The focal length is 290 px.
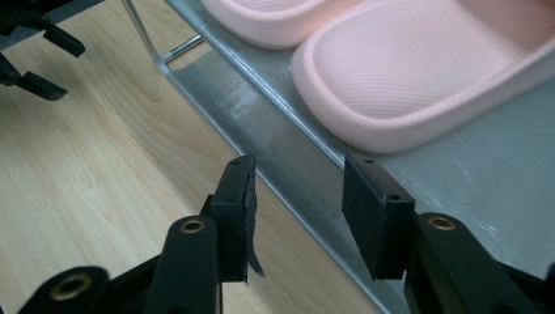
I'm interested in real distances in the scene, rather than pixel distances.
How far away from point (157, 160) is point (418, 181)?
30.1cm

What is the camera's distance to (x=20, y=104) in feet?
1.246

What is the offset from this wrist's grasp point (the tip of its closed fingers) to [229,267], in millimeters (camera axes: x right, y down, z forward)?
(-21, 23, -37)

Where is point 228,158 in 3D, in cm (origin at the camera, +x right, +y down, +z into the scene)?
(-6.1, 0.3, 35.6)

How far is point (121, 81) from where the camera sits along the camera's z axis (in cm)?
39.7

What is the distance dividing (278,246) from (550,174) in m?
0.238

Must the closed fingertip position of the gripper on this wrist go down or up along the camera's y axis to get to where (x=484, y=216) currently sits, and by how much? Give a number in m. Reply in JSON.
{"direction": "down", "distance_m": 0.024}

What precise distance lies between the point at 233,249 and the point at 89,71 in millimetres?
441

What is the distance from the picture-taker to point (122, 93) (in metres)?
0.389

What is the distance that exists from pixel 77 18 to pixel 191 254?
538 millimetres

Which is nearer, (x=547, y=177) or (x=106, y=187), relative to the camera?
(x=547, y=177)

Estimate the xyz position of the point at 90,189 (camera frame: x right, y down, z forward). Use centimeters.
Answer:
(-22.2, 3.9, 33.7)

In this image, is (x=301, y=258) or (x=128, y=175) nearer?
(x=301, y=258)

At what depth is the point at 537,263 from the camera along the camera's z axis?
0.132 metres

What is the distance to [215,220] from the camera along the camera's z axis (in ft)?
0.240

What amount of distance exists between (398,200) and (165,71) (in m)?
0.396

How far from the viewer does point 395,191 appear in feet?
0.244

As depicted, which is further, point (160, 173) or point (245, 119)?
point (245, 119)

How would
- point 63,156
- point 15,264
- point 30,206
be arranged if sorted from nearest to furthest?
1. point 15,264
2. point 30,206
3. point 63,156

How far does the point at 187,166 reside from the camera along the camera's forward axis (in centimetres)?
35.1

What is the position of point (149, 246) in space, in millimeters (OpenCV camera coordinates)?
(-141, 100, 314)

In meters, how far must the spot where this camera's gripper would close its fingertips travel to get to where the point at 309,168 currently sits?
0.242

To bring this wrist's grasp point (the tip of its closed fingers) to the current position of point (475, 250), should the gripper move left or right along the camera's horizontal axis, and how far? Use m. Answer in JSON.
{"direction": "right", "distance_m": 0.032}

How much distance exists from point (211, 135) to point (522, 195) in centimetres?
31.1

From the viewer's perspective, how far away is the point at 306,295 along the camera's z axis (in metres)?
0.299

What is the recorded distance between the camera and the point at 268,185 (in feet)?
1.110

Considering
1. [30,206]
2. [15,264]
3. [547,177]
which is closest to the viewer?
[547,177]
